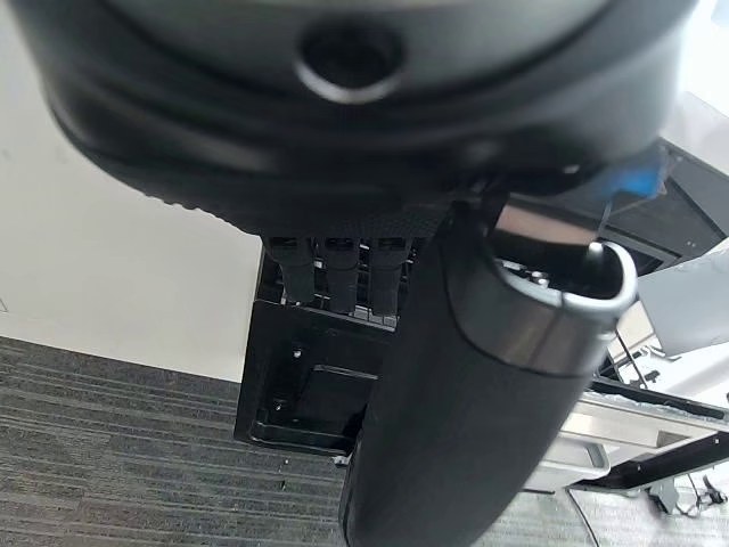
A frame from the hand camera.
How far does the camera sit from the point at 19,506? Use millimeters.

518

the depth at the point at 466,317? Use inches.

2.7

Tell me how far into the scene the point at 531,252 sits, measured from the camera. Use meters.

0.066

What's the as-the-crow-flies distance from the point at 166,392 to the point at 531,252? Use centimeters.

81.2

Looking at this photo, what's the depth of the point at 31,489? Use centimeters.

53.7

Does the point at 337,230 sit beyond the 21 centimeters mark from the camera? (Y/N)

N.

